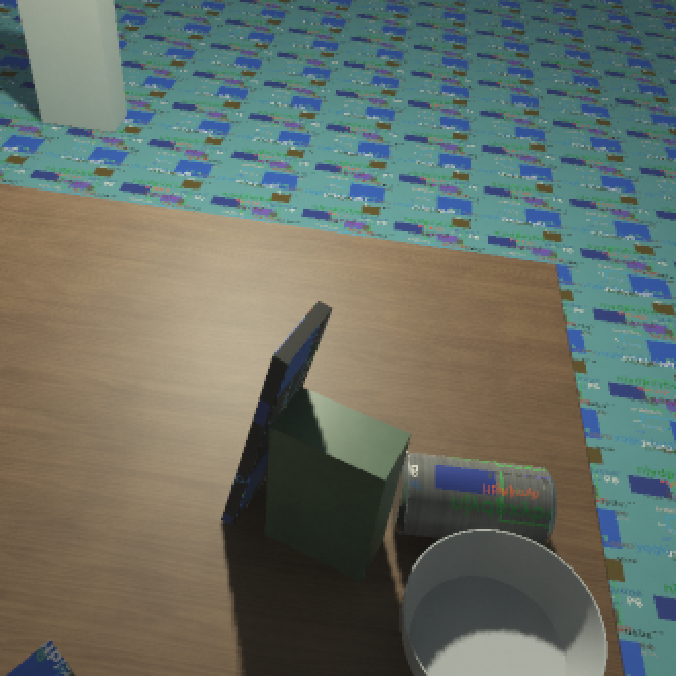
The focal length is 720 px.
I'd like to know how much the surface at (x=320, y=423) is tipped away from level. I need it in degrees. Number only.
0
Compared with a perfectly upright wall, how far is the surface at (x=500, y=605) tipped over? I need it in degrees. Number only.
90
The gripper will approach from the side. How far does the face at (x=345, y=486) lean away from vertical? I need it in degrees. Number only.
0
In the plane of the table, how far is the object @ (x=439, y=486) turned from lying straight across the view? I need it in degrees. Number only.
4
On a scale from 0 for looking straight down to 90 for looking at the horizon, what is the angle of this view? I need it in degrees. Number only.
47
